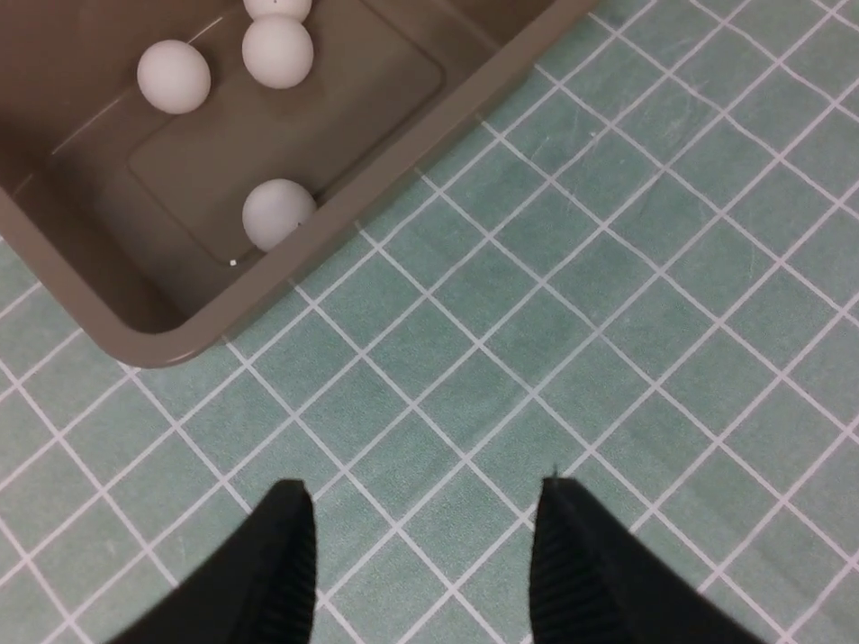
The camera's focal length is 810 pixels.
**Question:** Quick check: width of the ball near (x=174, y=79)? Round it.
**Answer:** 4 cm

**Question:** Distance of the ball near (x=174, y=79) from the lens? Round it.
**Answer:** 44 cm

